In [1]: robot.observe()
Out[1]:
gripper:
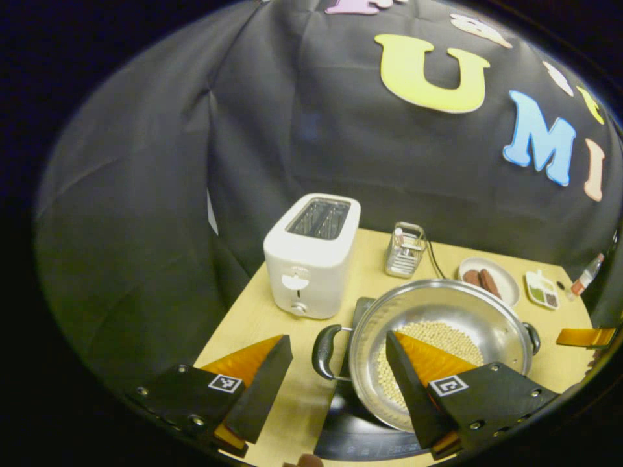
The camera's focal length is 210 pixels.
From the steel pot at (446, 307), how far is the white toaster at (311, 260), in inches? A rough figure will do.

9

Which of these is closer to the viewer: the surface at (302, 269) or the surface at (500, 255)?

surface at (302, 269)

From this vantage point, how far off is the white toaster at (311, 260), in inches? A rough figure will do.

11

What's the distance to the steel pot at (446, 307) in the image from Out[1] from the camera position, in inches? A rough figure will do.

10

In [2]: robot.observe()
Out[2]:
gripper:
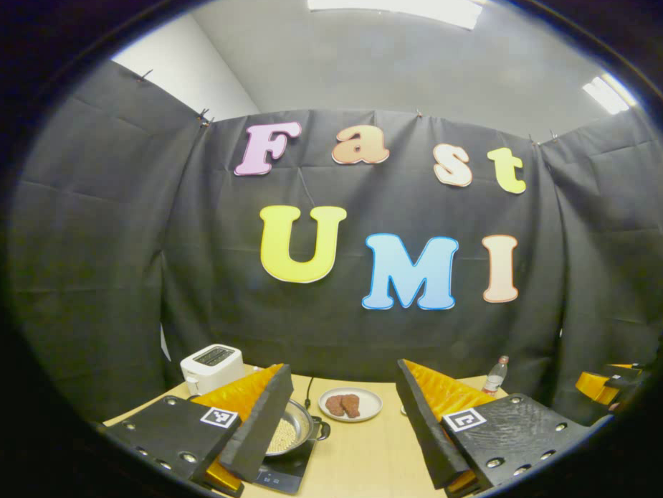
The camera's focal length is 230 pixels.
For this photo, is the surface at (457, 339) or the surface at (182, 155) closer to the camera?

surface at (457, 339)

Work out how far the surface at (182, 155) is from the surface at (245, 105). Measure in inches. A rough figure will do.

55

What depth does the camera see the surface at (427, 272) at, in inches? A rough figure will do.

33

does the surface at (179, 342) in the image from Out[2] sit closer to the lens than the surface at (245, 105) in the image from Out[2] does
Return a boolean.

True

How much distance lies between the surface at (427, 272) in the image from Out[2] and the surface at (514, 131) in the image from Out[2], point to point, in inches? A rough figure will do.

86

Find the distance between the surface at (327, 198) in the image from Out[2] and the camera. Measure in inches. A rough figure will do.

36

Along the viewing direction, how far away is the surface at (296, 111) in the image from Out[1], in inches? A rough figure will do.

20

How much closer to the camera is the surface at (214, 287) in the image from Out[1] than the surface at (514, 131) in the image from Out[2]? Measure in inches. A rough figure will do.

30

